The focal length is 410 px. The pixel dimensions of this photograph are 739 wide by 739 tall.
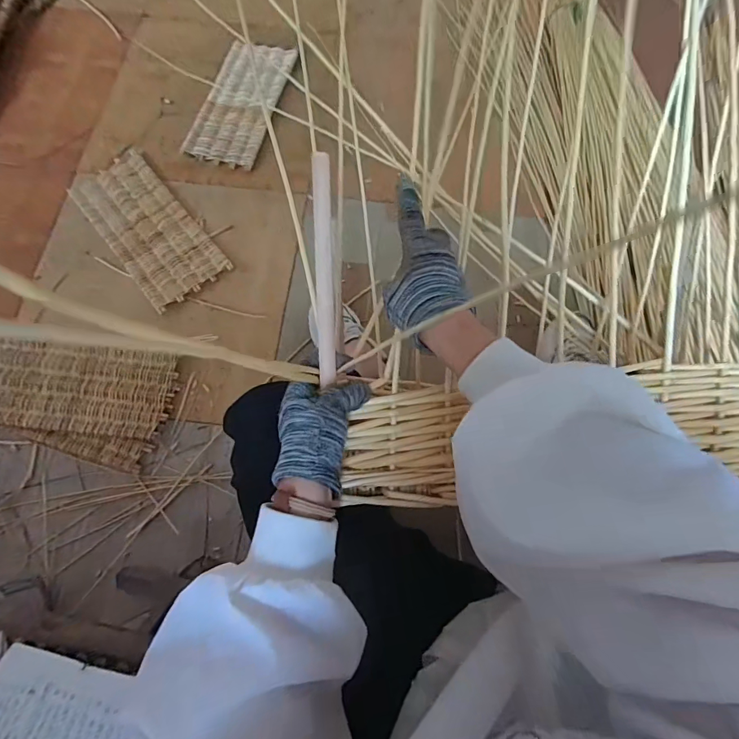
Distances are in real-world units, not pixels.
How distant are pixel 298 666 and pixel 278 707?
2.4 cm

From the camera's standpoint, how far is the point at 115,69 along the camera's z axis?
1.24 metres

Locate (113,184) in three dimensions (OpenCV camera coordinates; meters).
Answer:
(-0.654, -0.472, 1.058)

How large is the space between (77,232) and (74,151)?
273 mm

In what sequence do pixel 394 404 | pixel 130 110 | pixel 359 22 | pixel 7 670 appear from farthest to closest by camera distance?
pixel 359 22, pixel 130 110, pixel 7 670, pixel 394 404

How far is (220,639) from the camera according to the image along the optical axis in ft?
0.86

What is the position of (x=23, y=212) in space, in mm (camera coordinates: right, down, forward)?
(-884, -400, 1056)

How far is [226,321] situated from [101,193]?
0.50m

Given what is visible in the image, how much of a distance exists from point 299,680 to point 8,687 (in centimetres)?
39.8

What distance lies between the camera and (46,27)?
121.1 centimetres

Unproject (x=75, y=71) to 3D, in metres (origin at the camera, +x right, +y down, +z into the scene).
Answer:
(-0.832, -0.841, 1.174)

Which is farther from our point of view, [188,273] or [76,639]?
[188,273]

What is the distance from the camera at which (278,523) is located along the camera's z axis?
30.4 cm

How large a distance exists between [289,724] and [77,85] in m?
1.56

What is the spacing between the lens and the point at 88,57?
3.947 ft

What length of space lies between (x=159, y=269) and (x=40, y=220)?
415mm

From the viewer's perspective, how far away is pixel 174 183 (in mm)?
1056

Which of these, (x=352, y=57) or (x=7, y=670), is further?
(x=352, y=57)

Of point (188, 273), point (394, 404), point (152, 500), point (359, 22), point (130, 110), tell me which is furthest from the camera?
point (359, 22)

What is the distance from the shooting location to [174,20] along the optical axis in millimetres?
1352

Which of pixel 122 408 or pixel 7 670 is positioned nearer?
pixel 7 670

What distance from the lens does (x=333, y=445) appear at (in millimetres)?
321

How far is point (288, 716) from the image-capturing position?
0.26m
